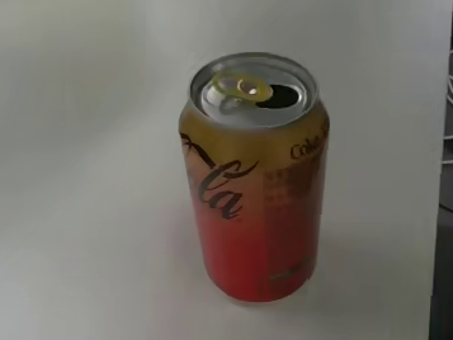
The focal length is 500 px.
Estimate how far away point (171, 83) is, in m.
0.424
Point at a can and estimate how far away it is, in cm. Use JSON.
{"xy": [253, 178], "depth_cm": 20.2}
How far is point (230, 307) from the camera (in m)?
0.281
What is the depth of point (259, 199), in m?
0.212
